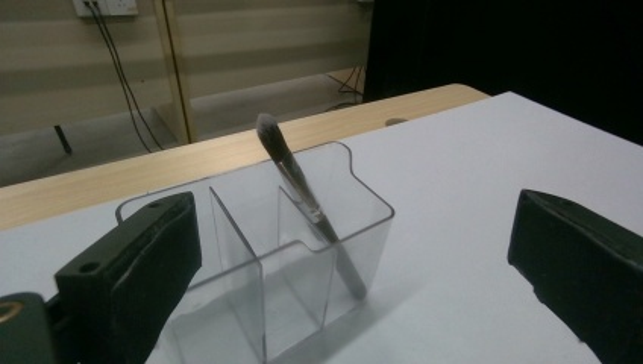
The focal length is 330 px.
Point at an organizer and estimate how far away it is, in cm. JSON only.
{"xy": [282, 279], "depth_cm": 15.2}
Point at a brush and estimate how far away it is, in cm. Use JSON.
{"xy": [270, 137], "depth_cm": 16.8}
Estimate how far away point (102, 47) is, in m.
1.079
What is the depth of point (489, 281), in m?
0.257
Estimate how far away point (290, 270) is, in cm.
15.1
